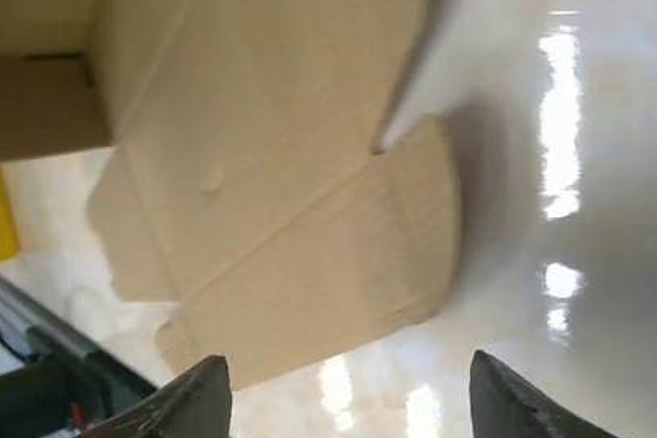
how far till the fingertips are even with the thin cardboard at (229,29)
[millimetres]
about 127 mm
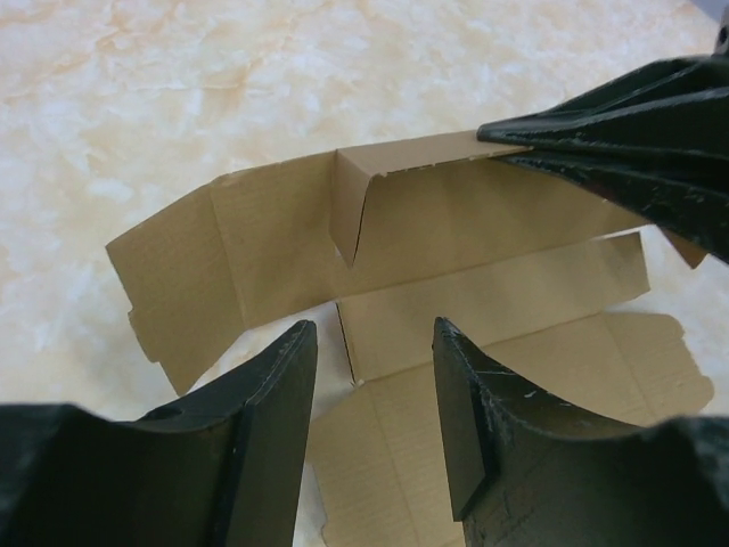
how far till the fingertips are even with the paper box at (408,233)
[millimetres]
about 92 mm
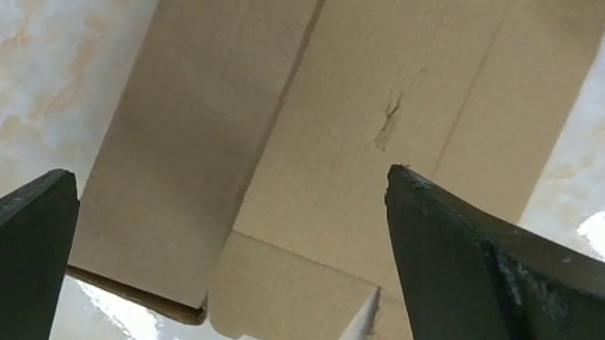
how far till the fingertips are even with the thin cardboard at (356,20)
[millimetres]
about 118 mm
